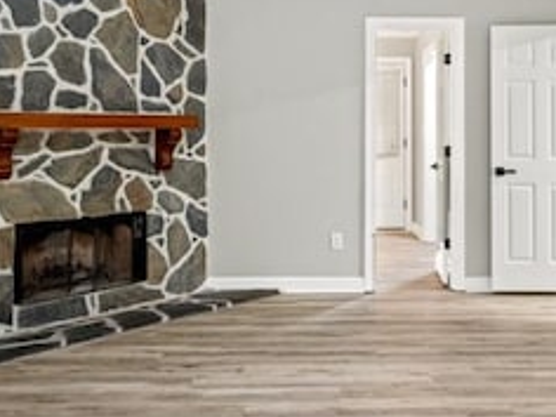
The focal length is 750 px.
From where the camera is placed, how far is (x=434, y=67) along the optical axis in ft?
26.3

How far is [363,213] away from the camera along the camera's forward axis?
18.8 feet

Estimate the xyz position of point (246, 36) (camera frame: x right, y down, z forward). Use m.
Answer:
(-0.23, -1.31, 5.64)

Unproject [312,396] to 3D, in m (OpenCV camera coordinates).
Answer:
(0.17, 0.87, 3.64)

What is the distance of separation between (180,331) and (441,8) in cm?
303

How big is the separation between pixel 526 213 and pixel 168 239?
2.65 m

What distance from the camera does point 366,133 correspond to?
5.68 metres

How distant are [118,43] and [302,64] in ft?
4.46

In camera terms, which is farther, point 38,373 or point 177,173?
point 177,173

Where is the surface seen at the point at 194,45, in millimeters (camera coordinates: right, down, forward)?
(-611, -1220, 5590)

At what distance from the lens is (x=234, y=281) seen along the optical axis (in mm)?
5818

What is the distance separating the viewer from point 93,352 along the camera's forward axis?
4454 mm

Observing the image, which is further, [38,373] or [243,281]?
[243,281]

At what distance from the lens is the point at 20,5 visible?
4666 millimetres

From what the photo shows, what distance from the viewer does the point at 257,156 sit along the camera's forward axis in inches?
225

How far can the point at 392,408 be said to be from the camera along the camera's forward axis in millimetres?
3449

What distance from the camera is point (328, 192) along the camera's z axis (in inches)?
226

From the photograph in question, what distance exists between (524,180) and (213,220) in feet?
7.74

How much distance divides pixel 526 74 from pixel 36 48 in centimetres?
343

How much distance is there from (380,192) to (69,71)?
5714 millimetres
